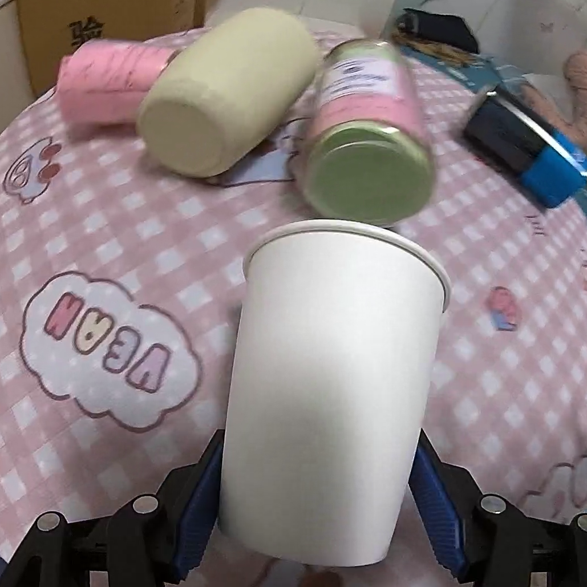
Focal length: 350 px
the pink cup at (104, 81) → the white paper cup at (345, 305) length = 20.2 cm
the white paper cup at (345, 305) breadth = 5.7 cm
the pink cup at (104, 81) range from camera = 13.2 cm
